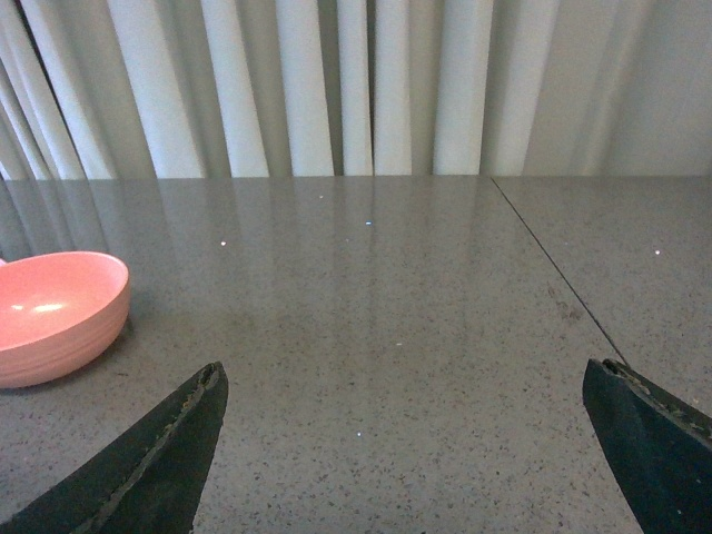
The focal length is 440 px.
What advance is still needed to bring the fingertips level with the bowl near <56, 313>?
9.5 in
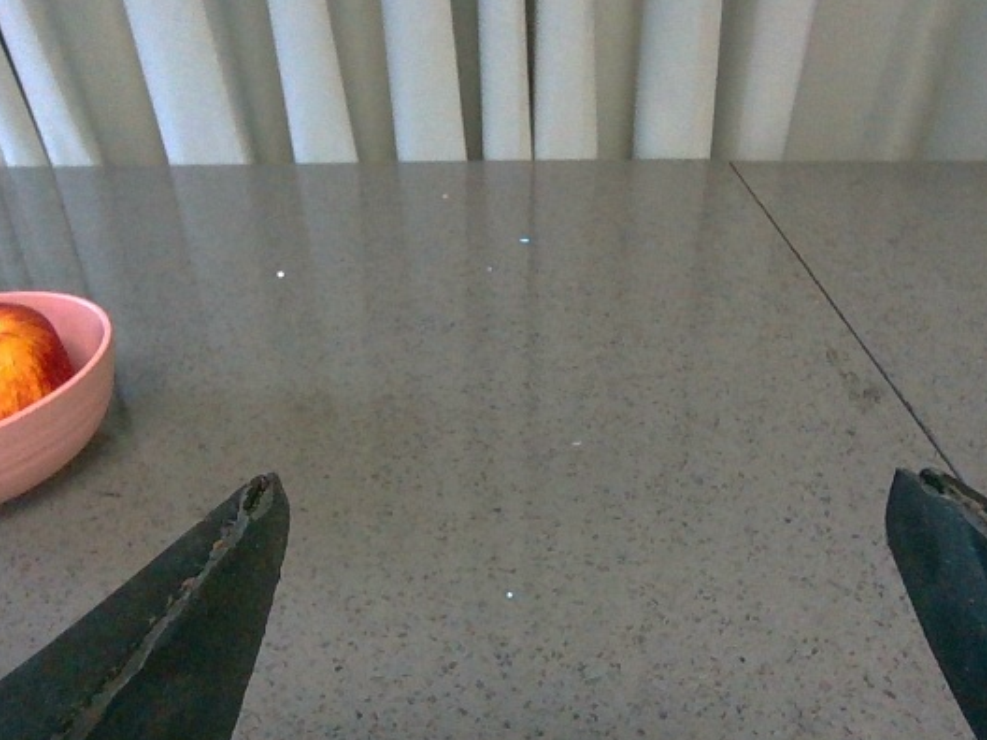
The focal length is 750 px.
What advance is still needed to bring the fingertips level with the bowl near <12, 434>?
6.2 in
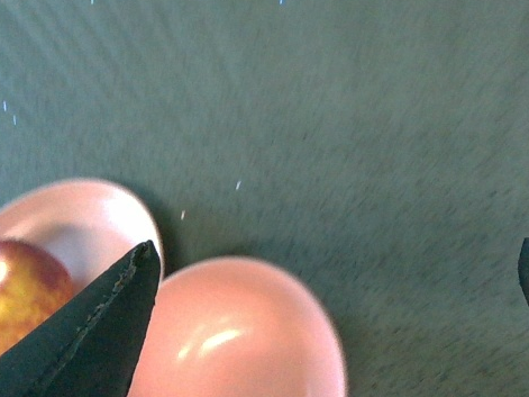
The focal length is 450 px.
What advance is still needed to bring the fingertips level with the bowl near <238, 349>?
4.2 in
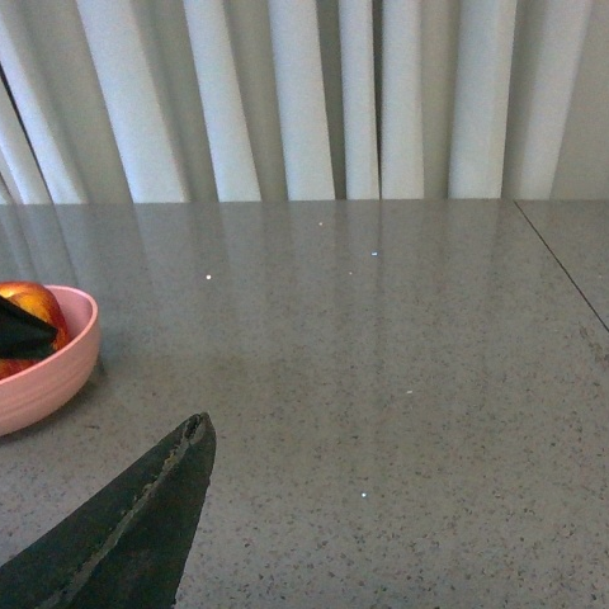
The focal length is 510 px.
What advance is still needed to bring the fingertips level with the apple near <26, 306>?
8.8 in
